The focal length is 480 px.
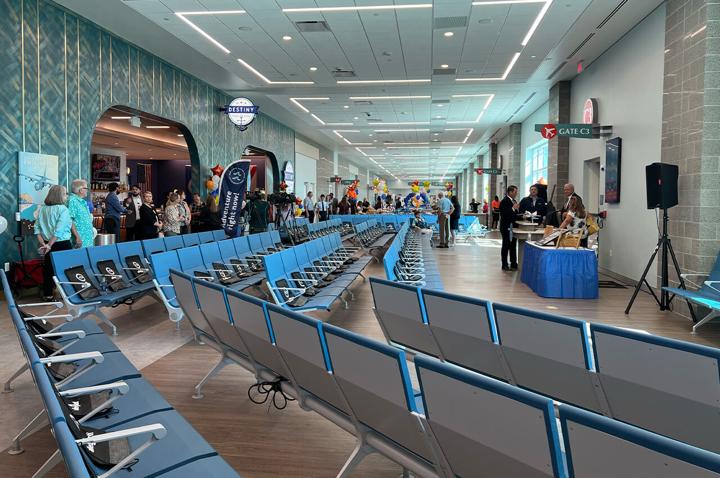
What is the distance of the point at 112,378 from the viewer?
8.13ft

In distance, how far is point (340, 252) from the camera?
321 inches

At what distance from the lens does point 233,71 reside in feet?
36.0

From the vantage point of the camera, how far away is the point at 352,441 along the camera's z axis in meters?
2.78

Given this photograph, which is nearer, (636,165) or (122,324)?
(122,324)

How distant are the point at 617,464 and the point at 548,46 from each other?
31.0 ft

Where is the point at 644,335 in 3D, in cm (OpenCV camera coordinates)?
(119, 40, 200)

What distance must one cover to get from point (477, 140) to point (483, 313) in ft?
70.6

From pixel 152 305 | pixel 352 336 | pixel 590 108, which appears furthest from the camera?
pixel 590 108

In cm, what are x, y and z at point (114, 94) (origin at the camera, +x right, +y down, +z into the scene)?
(-469, -277, 916)

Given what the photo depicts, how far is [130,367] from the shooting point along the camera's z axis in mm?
2656

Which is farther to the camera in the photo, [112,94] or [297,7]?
[112,94]

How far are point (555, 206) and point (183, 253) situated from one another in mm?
10175

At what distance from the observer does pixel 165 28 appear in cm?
837

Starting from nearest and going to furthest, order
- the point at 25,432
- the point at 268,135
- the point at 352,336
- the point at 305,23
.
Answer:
the point at 352,336, the point at 25,432, the point at 305,23, the point at 268,135

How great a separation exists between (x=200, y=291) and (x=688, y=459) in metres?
2.92

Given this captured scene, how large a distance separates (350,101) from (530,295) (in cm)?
879

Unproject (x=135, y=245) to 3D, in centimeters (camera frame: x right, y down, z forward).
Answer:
(-292, 8, 625)

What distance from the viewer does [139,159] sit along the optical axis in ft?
75.6

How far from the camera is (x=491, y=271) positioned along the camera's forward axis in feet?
32.2

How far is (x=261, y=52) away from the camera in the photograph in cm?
949

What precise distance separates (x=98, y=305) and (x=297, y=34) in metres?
5.82

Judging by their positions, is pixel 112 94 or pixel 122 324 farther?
pixel 112 94
